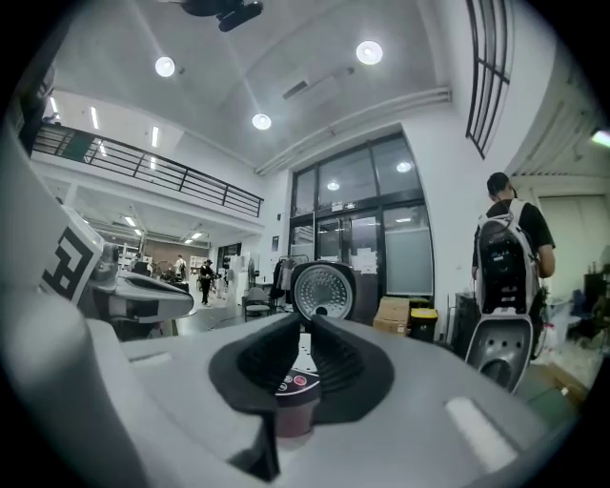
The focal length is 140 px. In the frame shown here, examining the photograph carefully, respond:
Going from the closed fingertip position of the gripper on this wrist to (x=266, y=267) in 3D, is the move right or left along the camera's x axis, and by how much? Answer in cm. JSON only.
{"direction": "left", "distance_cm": 122.8}

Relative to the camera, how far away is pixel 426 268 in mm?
2142

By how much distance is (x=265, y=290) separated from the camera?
12.954 feet

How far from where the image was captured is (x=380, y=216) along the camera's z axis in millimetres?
2779

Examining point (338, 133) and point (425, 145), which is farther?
point (338, 133)

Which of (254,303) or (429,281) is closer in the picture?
(429,281)

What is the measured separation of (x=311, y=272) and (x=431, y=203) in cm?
271.0

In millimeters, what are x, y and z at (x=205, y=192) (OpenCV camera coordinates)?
(-2880, -1504, 3447)

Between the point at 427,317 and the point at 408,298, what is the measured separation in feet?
1.76

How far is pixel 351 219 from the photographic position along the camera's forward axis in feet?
10.47

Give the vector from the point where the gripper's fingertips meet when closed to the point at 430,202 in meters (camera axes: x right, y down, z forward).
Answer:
(2.149, -0.793, 1.889)

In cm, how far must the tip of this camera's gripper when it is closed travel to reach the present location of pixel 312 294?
45.3

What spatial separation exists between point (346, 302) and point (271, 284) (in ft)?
12.11

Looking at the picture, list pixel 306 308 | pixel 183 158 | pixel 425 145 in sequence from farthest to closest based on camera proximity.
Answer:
1. pixel 183 158
2. pixel 425 145
3. pixel 306 308

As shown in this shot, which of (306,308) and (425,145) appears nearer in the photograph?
(306,308)

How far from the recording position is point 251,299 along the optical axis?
261.8 cm

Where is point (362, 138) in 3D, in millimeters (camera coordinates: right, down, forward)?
(1429, -2739, 3069)

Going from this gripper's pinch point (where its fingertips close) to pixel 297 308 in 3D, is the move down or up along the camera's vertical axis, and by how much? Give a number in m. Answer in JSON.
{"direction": "down", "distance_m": 0.201}

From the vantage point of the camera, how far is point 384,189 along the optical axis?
9.209ft

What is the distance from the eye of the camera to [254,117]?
9.263ft

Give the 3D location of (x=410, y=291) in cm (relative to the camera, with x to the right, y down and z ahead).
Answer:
(191.0, 85.5, 226.2)

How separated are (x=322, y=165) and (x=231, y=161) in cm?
301.6

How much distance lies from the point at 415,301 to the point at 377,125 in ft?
13.24

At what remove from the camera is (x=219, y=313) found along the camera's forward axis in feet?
10.04

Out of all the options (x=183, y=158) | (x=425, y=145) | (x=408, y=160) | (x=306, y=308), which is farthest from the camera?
(x=183, y=158)

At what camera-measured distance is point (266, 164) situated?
4.46m

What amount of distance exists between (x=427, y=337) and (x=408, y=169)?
3.19 metres
